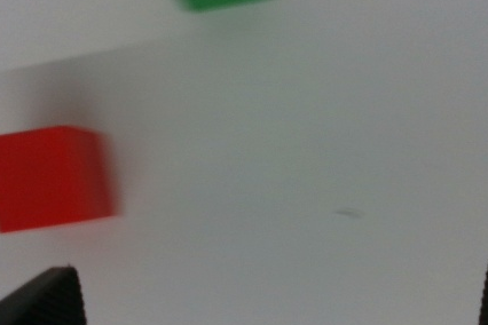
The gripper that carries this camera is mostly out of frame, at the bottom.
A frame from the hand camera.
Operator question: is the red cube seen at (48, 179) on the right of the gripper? no
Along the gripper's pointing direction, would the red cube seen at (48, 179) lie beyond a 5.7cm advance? yes
